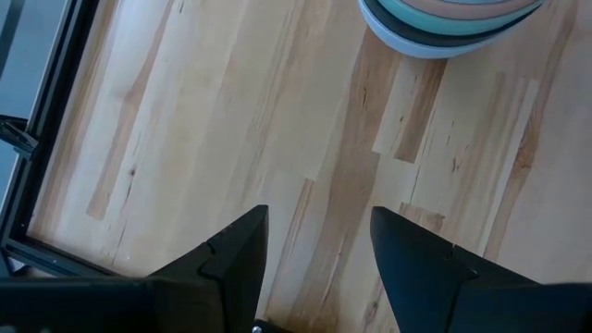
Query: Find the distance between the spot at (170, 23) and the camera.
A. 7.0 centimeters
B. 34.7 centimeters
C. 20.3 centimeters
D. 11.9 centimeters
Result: B
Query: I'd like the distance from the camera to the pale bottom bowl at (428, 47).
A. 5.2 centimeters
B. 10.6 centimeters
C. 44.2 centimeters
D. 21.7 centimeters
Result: D
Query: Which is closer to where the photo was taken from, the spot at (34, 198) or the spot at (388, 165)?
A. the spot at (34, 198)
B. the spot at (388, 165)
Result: B
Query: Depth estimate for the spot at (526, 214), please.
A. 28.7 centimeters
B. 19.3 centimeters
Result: A
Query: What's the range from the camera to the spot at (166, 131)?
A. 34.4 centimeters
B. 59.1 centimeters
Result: A
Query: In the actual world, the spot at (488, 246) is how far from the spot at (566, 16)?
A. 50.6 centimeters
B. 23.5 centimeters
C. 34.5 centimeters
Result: B
